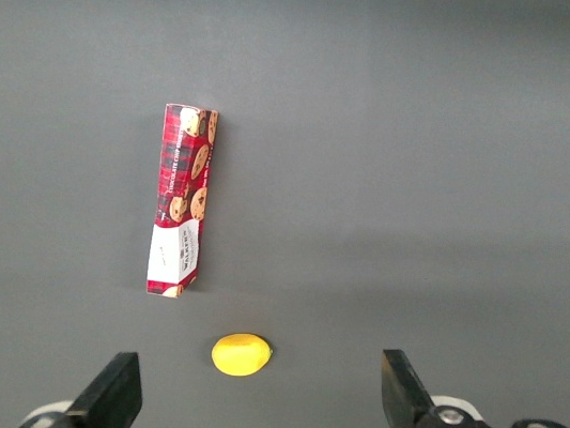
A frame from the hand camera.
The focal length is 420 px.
Question: Tell me the distance from the viewpoint to the spot at pixel 206,85. (Unit: cm) Number only.
Answer: 53.5

Question: Tell me the distance from the viewpoint to the box seen at 181,214. (Unit: cm) Number only.
Answer: 49.9

Question: Tell me the distance from the viewpoint to the spot at pixel 563,303. (Unit: cm) Number only.
Answer: 59.8

Question: Tell me the distance from the viewpoint to the lemon seen at 240,354. (Unit: cm) Number only.
Answer: 56.7

Question: Tell me the distance from the viewpoint to the spot at pixel 340,41. (Unit: cm) Number only.
Answer: 52.5

Question: Tell me the distance from the viewpoint to the spot at pixel 189,32. (Unit: cm) Number only.
Answer: 52.2

Question: Please compute the straight-line distance between the spot at pixel 52,80 and the box seen at 181,214. (Unit: cm) Number only.
Answer: 24.5

